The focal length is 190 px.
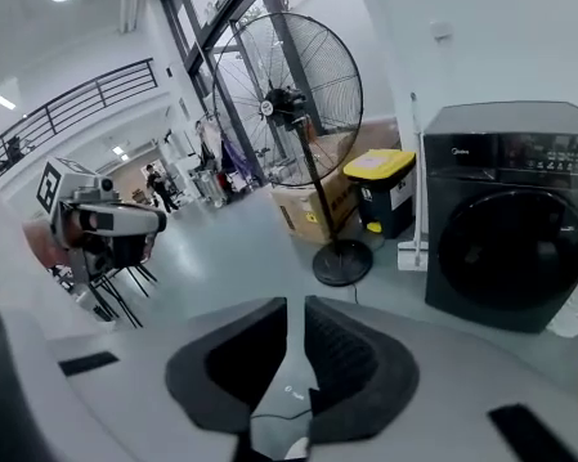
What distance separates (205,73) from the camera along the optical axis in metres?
2.688

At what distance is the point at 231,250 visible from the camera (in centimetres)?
208.1

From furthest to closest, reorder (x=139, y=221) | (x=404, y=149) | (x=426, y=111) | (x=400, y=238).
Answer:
(x=400, y=238) > (x=404, y=149) > (x=426, y=111) > (x=139, y=221)

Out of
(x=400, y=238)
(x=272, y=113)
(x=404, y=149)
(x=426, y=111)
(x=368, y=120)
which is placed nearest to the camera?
(x=272, y=113)

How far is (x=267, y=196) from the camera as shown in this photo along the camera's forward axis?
289.1 centimetres

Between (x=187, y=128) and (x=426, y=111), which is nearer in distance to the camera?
(x=426, y=111)

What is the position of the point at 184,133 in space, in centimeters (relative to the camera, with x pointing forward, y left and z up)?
(398.9, 253.0, 228.4)

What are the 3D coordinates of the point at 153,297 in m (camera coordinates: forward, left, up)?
(1.834, 1.437, -0.745)

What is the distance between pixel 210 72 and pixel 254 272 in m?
3.169

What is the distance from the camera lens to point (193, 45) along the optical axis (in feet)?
7.268

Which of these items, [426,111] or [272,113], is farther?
[426,111]

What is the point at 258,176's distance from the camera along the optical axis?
332.6cm

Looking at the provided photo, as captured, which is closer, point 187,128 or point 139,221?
point 139,221

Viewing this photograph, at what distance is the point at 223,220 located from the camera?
2823 millimetres

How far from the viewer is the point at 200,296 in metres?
1.632

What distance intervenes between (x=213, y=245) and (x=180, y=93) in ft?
10.526

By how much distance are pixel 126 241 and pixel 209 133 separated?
325.9cm

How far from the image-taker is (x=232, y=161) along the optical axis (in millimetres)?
3055

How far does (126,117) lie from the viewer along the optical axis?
3.362 meters

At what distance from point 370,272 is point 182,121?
478.7cm

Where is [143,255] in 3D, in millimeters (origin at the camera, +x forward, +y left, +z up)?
(231, 196, -37)

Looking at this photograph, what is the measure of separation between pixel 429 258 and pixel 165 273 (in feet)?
8.458

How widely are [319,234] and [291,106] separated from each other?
3.189 ft
